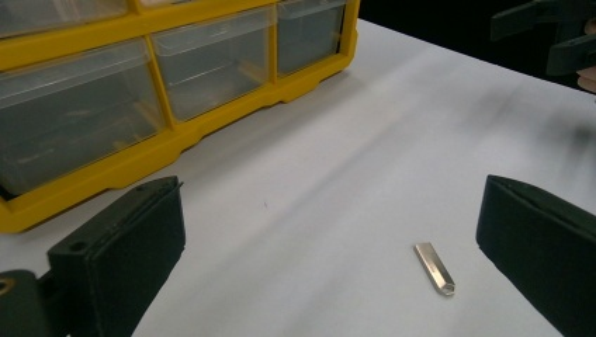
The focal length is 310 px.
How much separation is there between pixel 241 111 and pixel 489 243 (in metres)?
0.260

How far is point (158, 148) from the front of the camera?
0.821 feet

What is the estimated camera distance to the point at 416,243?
225 millimetres

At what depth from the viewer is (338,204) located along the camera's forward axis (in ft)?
0.813

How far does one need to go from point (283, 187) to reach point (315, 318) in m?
0.108

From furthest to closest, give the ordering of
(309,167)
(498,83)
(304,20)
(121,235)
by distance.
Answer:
(498,83) → (304,20) → (309,167) → (121,235)

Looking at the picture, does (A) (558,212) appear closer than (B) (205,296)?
Yes

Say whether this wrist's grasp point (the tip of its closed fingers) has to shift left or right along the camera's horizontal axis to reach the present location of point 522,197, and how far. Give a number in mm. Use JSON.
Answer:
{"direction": "right", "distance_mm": 46}

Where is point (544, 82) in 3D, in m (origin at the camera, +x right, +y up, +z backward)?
(0.342, 0.120, -0.420)

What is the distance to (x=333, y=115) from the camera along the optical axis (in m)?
0.338

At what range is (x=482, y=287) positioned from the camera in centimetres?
20.4

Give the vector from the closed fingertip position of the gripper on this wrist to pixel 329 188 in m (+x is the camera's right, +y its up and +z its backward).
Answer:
(0.017, -0.010, -0.146)

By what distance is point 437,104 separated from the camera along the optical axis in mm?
367

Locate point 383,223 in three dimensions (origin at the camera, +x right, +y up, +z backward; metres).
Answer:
(0.066, -0.043, -0.237)

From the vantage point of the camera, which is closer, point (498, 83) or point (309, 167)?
point (309, 167)

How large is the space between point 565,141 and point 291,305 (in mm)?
343

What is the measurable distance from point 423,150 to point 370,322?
0.596 feet

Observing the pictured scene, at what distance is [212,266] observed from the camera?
204mm

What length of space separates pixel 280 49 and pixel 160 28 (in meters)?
0.136

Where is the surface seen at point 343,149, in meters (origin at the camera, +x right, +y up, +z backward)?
(0.044, 0.019, -0.298)

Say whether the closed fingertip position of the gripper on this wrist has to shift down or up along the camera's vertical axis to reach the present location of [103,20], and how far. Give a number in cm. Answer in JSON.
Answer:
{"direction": "up", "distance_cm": 9.9}

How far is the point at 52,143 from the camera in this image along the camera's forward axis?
0.205m

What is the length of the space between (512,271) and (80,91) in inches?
9.70

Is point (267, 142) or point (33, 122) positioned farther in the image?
point (267, 142)

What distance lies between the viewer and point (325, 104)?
1.162ft

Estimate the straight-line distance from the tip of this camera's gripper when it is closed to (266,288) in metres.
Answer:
0.111

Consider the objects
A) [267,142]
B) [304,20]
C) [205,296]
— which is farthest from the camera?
[304,20]
